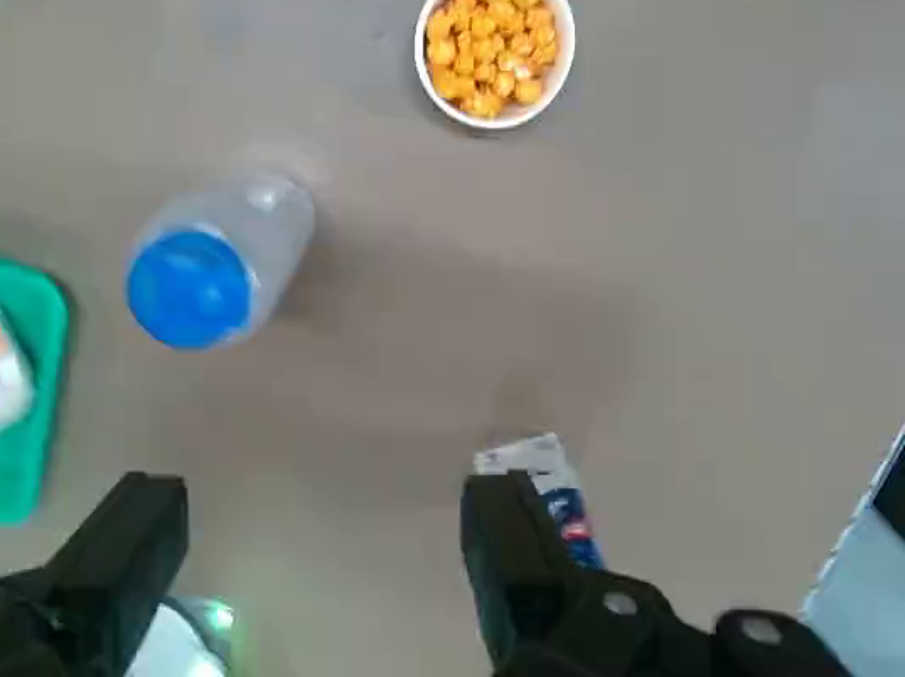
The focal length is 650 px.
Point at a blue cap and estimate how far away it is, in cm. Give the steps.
Position in the image: (187, 282)
Opposite edges: (137, 321), (239, 259)
Size in the image = √((239 − 137)² + (321 − 259)²) = 119 px
Actual size ≈ 6.4 cm
Distance = focal length × actual size / size in the image = 650 × 6.4 / 119 = 35.0 cm
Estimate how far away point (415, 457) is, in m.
0.637
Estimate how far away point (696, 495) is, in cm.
64.5
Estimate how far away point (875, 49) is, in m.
0.530
